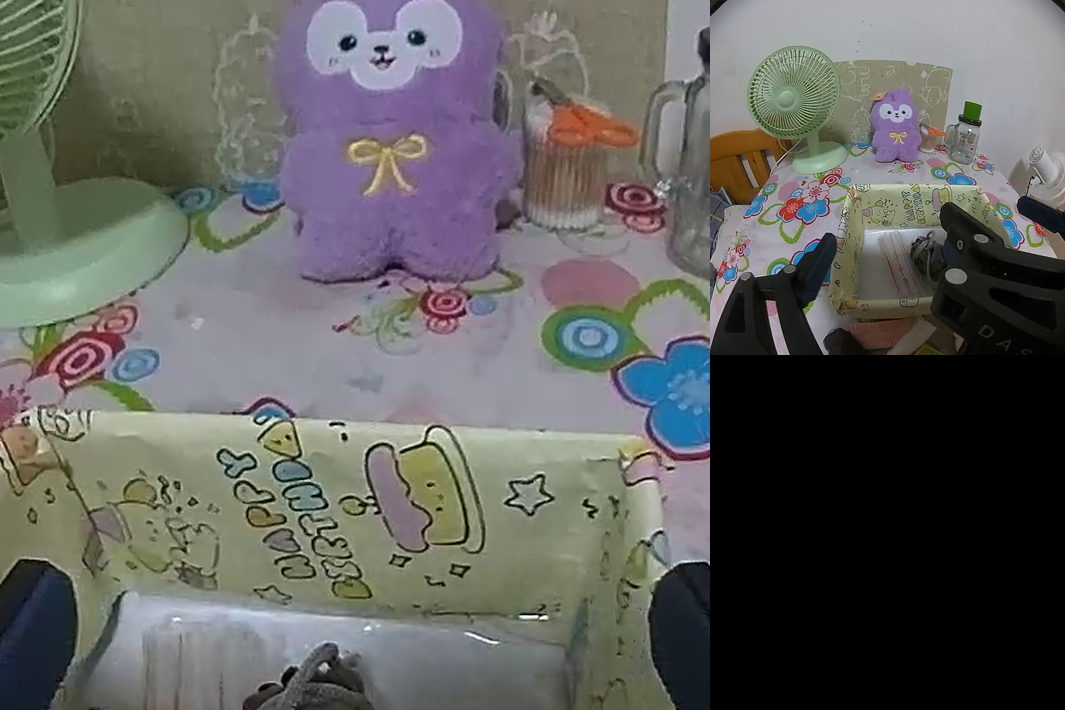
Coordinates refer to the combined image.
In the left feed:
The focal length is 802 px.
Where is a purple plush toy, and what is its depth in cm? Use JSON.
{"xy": [395, 126], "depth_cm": 42.7}
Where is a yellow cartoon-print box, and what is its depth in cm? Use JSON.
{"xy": [339, 500], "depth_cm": 23.6}
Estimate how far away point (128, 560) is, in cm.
27.1
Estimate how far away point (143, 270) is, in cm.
48.8
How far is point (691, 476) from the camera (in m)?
0.325
